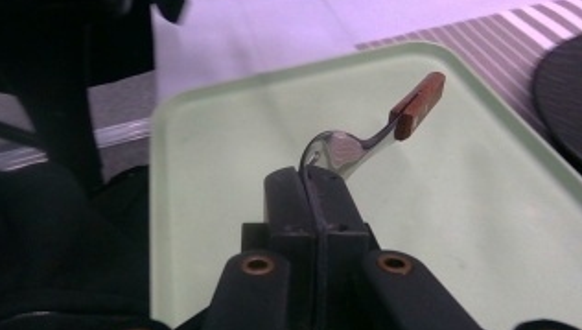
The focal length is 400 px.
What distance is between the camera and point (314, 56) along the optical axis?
397 millimetres

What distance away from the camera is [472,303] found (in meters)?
0.216

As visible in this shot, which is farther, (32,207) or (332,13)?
(332,13)

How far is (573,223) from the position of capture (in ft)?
0.798

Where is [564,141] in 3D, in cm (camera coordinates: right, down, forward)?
(17.9, -1.6, 27.5)

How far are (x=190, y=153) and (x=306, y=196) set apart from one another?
0.226 m

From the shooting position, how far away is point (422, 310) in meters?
0.062

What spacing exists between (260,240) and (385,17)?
1.295 ft

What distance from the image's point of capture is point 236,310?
6.1 centimetres

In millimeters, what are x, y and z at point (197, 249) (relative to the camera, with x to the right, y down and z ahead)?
(-60, 55, 252)

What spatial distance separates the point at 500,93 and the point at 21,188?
1.263ft

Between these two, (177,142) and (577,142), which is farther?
(177,142)

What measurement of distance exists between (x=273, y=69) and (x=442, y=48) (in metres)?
0.149

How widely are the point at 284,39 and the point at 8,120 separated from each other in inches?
69.08

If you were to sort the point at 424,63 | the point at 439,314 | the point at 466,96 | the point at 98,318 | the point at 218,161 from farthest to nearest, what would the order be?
the point at 424,63, the point at 466,96, the point at 218,161, the point at 98,318, the point at 439,314

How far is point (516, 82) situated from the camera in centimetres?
34.3

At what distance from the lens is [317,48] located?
15.97 inches

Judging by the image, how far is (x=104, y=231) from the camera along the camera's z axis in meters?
0.274

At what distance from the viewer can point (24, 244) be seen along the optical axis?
249 mm

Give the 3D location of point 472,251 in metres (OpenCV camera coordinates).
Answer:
(0.105, 0.050, 0.237)

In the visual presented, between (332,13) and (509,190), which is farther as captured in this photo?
(332,13)

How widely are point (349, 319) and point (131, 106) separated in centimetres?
183.5

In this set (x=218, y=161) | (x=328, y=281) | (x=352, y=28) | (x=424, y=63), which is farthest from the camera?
(x=352, y=28)
